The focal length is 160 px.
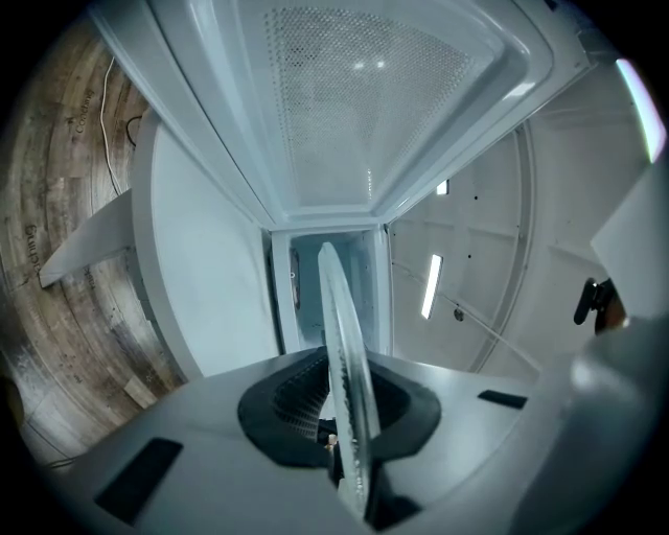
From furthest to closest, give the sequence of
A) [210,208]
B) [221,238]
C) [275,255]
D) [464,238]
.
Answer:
[464,238] → [275,255] → [221,238] → [210,208]

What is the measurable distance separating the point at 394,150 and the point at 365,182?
0.057 meters

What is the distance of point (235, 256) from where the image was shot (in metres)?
0.189

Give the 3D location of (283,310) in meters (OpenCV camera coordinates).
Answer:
(-0.104, 0.082, 0.290)

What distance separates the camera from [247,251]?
22.5cm

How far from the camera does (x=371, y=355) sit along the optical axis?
3.44 inches

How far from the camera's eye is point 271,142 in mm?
103

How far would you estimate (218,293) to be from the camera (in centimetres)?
14.6

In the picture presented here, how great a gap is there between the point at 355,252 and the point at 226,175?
41.1cm

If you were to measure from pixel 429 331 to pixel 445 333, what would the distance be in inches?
20.31

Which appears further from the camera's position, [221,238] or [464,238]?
[464,238]

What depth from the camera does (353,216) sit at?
256mm

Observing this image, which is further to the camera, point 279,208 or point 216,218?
point 279,208

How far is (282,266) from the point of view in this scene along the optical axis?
0.944ft

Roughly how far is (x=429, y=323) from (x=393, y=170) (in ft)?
13.294

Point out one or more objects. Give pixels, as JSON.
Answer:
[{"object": "plate", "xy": [344, 346]}]

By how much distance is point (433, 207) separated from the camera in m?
3.319

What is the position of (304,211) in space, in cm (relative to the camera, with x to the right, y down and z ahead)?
(-5.1, -8.9, 23.4)
